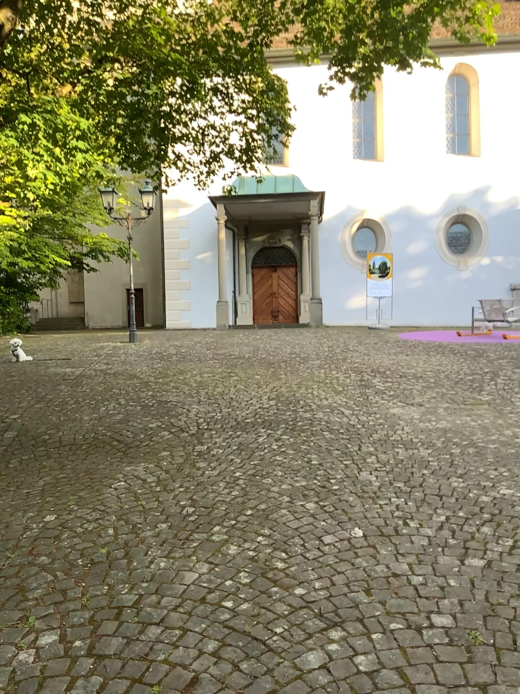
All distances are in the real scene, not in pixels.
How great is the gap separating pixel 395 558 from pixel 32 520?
2.09 m

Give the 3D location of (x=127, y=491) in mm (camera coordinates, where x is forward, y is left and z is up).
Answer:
(3732, 855, -981)

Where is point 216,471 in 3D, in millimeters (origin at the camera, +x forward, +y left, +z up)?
(3998, 294, -919)

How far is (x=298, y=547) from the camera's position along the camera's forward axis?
8.91ft

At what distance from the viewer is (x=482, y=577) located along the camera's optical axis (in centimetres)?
237

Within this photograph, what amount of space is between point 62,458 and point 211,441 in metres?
1.24

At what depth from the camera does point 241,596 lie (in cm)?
232

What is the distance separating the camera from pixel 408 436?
4480mm

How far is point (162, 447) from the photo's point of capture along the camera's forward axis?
4809mm

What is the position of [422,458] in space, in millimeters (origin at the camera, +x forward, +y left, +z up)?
(3938, -1121, -813)

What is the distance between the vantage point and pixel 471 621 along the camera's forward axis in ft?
6.84

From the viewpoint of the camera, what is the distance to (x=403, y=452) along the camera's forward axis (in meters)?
4.09

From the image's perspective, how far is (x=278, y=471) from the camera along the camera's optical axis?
389 centimetres

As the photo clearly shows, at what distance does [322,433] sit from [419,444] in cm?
86

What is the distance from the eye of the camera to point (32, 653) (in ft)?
6.78

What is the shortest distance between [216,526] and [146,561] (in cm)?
46

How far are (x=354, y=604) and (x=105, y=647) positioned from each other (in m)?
0.94
